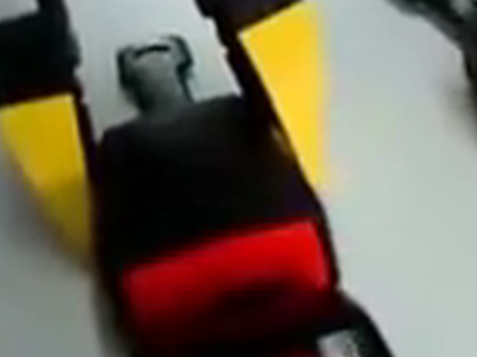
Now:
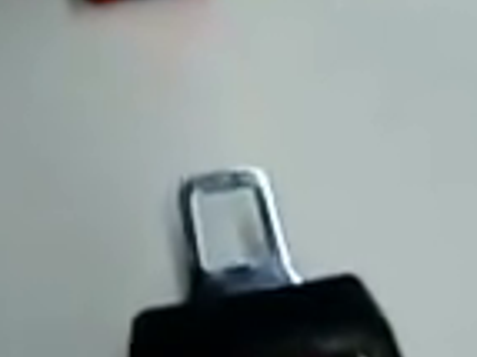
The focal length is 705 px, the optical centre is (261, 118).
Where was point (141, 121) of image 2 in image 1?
out of view
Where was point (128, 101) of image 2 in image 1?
out of view
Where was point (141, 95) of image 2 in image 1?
out of view
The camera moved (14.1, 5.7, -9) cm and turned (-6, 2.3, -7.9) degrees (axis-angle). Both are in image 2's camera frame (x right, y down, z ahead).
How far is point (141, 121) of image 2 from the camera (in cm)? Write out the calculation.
Same point in image 1: out of view, so can't triangulate
Estimated depth ≈ 20.7 cm
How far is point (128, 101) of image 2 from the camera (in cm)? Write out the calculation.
Same point in image 1: out of view, so can't triangulate
Estimated depth ≈ 21.5 cm
